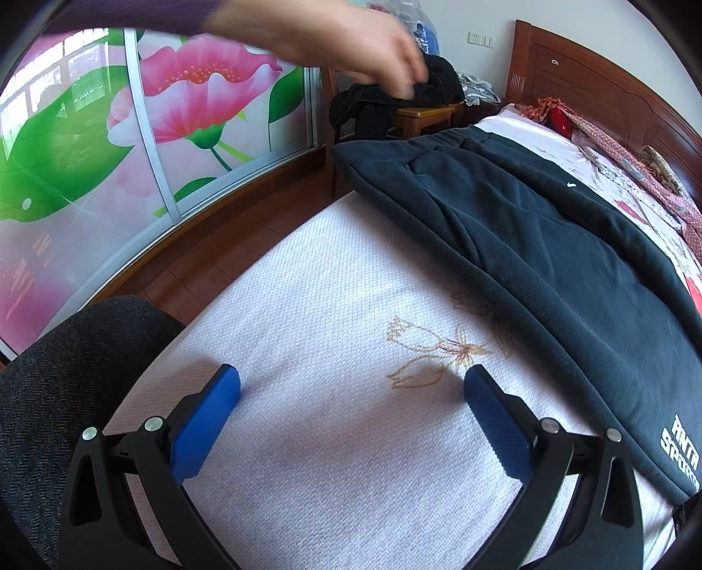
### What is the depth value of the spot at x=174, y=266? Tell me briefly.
Estimated at 89.2 cm.

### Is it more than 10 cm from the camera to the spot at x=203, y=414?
No

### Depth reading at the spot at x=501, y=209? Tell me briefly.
18.3 cm from the camera.

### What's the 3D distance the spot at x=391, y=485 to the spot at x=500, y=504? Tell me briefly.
It comes to 4.9 cm.

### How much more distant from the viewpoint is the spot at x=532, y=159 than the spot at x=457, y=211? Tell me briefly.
Around 11.1 cm deeper.

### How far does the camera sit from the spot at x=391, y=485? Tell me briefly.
The depth is 8.4 cm.

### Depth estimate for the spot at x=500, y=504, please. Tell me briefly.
The spot at x=500, y=504 sits about 7.3 cm away.

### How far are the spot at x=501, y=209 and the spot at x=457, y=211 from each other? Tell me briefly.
About 6.1 cm, straight-line.

